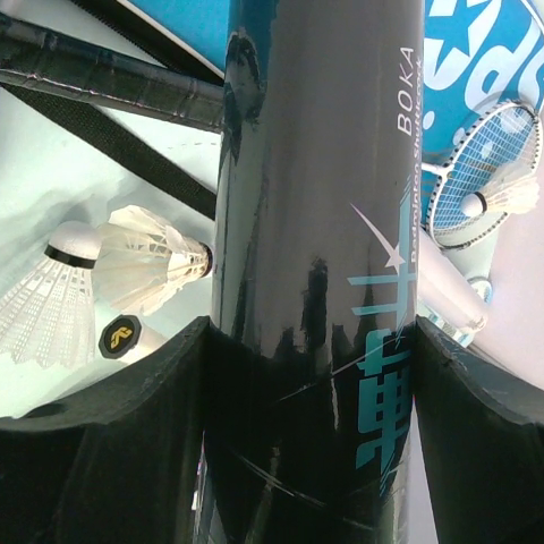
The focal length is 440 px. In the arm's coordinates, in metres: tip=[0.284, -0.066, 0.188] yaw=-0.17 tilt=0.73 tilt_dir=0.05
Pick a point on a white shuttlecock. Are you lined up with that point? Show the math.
White shuttlecock: at (40, 322)
Going straight down, the gripper lands at: (110, 149)
Error right in the picture ~ -0.074 m
Error up in the picture ~ -0.062 m
Picture right, in the arm's axes = (cos(yaw), sin(yaw)) = (cos(-0.17), sin(-0.17)) = (0.986, -0.169)
Picture up, in the arm's axes = (-sin(yaw), cos(yaw)) = (0.169, 0.986)
Move = error right * picture right + error up * picture up = -0.074 * (0.986, -0.169) + (-0.062) * (0.169, 0.986) = (-0.083, -0.049) m
New position = tip + move = (0.284, -0.066) + (-0.083, -0.049) = (0.201, -0.115) m
Length of the move = sqrt((-0.083)**2 + (-0.049)**2) = 0.096 m
Lined up (within 0.02 m)? 0.096 >= 0.02, so no
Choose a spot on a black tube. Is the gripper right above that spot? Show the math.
Black tube: at (314, 272)
Going straight down, the gripper lands at: (110, 149)
Error right in the picture ~ -0.010 m, after correcting for the viewing angle (in raw pixels, the point is right of the landing spot)
Error up in the picture ~ 0.039 m, after correcting for the viewing angle (in raw pixels, the point is below the landing spot)
Picture right, in the arm's axes = (cos(yaw), sin(yaw)) = (cos(-0.17), sin(-0.17)) = (0.986, -0.169)
Picture up, in the arm's axes = (-sin(yaw), cos(yaw)) = (0.169, 0.986)
Move = error right * picture right + error up * picture up = -0.010 * (0.986, -0.169) + 0.039 * (0.169, 0.986) = (-0.003, 0.040) m
New position = tip + move = (0.284, -0.066) + (-0.003, 0.040) = (0.281, -0.026) m
Length of the move = sqrt((-0.003)**2 + 0.040**2) = 0.040 m
Lined up (within 0.02 m)? 0.040 >= 0.02, so no
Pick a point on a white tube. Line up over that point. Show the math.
White tube: at (445, 291)
Going straight down, the gripper lands at: (110, 149)
Error right in the picture ~ 0.303 m
Error up in the picture ~ -0.264 m
Picture right, in the arm's axes = (cos(yaw), sin(yaw)) = (cos(-0.17), sin(-0.17)) = (0.986, -0.169)
Picture up, in the arm's axes = (-sin(yaw), cos(yaw)) = (0.169, 0.986)
Move = error right * picture right + error up * picture up = 0.303 * (0.986, -0.169) + (-0.264) * (0.169, 0.986) = (0.254, -0.312) m
New position = tip + move = (0.284, -0.066) + (0.254, -0.312) = (0.538, -0.378) m
Length of the move = sqrt(0.254**2 + (-0.312)**2) = 0.402 m
Already lined up (within 0.02 m)? 0.402 >= 0.02, so no
